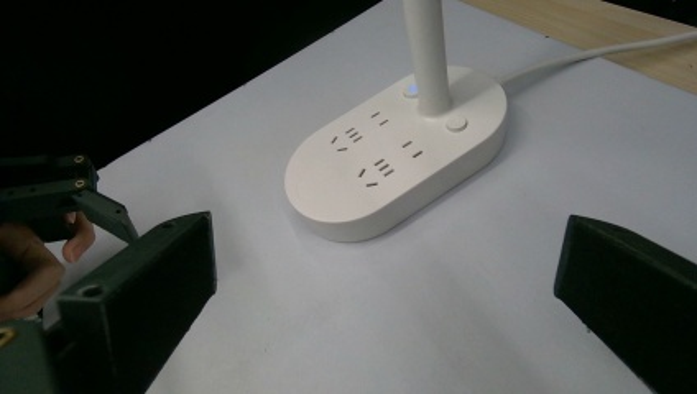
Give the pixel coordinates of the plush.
plush not visible
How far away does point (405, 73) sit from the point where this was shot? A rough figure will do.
36cm
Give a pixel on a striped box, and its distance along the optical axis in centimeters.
no striped box in this image
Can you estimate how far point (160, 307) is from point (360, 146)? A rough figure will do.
21cm
